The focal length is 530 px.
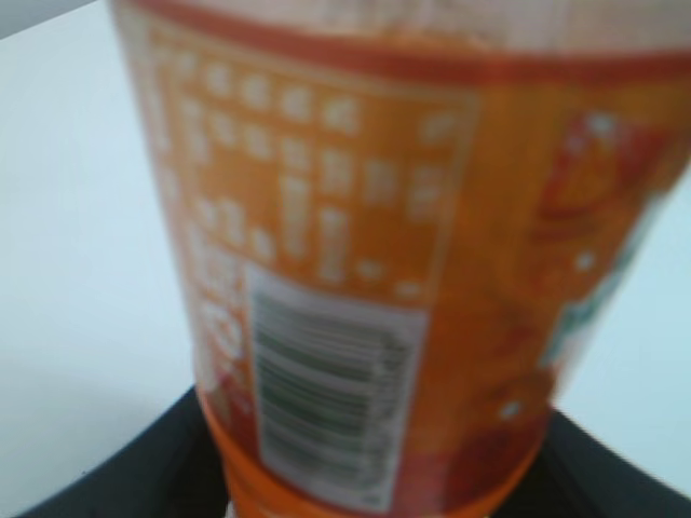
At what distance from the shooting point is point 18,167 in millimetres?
246

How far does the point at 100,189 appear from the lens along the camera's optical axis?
0.806 feet

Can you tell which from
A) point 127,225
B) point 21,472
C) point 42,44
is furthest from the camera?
point 42,44

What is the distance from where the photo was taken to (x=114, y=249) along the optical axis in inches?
8.75

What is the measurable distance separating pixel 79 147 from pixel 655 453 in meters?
0.275

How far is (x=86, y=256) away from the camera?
21.8 cm

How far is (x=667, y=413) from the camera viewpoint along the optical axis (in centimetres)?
18.6

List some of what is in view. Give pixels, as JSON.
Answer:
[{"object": "bottle", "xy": [356, 270]}]

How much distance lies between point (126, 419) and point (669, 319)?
209 millimetres

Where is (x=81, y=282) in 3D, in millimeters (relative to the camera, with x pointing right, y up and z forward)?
(-104, -15, 208)

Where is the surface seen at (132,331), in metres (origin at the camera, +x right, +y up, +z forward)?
(-0.080, -0.032, 0.196)

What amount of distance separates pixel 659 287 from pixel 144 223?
226 millimetres

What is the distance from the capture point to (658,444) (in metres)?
0.177

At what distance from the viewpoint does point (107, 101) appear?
0.291 metres

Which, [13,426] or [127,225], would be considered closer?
[13,426]

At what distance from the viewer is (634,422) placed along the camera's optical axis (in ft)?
0.598

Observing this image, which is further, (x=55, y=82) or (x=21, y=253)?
(x=55, y=82)

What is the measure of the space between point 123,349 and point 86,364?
12 mm
